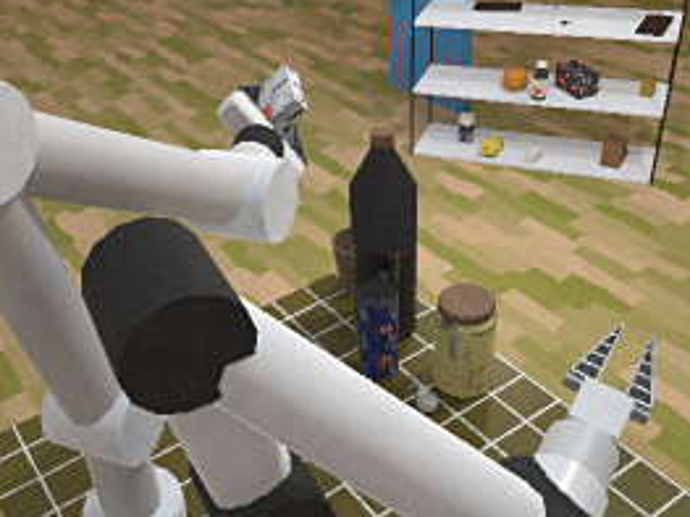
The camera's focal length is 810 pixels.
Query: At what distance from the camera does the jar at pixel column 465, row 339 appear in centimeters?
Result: Close to 99.9 cm.
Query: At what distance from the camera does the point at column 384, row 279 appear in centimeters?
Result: Close to 108.3 cm.
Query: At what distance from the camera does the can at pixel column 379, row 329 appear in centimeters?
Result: Close to 103.8 cm.
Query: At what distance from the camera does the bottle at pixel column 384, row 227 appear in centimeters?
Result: Close to 103.4 cm.
